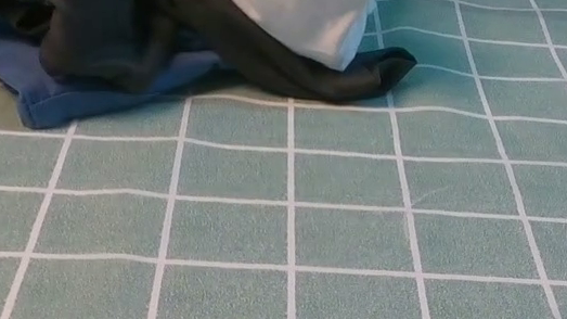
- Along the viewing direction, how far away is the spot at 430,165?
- Around 42.2 centimetres.
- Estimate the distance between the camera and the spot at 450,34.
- Around 52.6 centimetres.
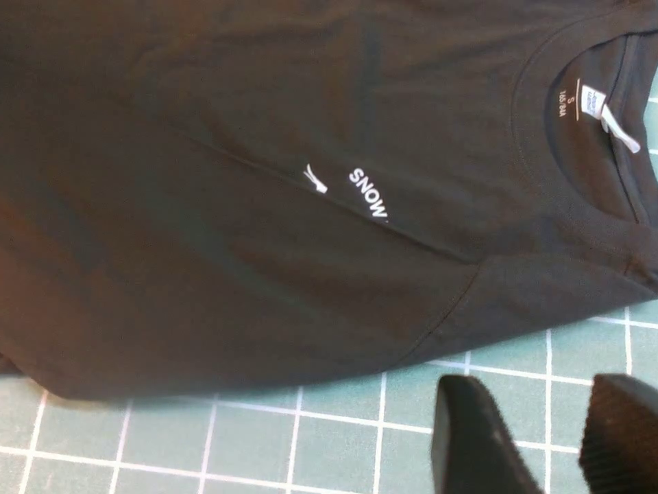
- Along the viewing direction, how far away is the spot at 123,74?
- Around 41.4 centimetres.
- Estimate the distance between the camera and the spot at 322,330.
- Around 35.8 centimetres.
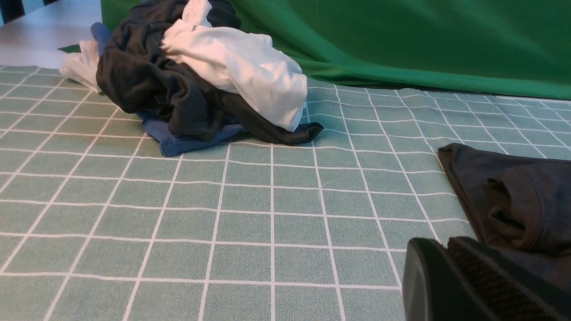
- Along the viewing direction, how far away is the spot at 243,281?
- Around 29.3 centimetres.
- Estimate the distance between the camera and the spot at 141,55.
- Around 39.6 centimetres.
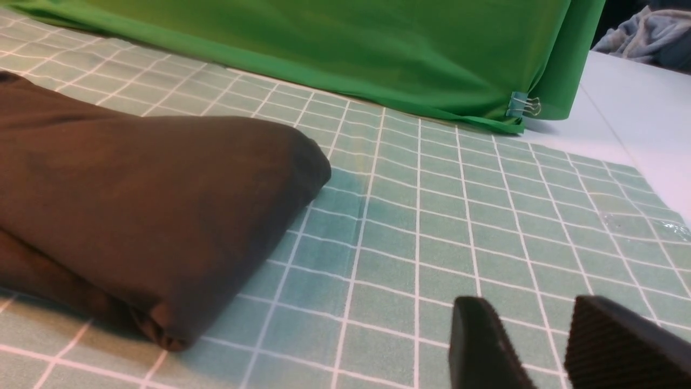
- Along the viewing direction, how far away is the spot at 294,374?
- Around 26.2 centimetres.
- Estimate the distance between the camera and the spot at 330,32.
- Around 61.9 centimetres.
